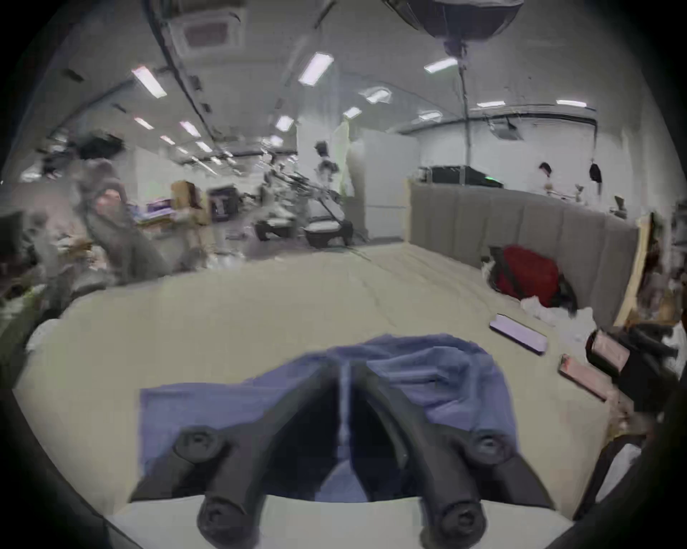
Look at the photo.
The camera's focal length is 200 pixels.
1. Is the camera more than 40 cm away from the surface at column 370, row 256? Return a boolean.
True
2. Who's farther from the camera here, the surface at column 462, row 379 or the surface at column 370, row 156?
surface at column 370, row 156
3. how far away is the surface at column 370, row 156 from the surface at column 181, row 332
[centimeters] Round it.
304
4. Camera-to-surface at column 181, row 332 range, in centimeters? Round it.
37
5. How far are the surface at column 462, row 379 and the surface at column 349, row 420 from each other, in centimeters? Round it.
25
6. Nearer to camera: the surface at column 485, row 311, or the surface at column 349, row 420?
surface at column 349, row 420
